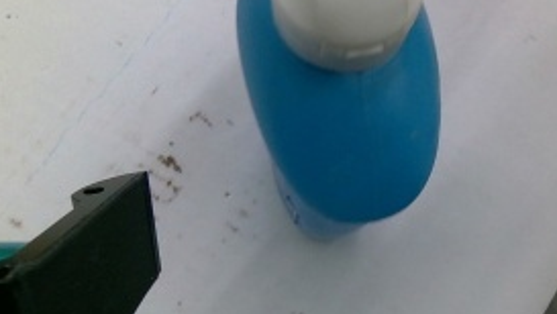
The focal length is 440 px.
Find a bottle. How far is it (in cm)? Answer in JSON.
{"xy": [333, 31], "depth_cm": 8.6}
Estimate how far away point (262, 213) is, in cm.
27.0
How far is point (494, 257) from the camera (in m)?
0.27
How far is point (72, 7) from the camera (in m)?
0.28
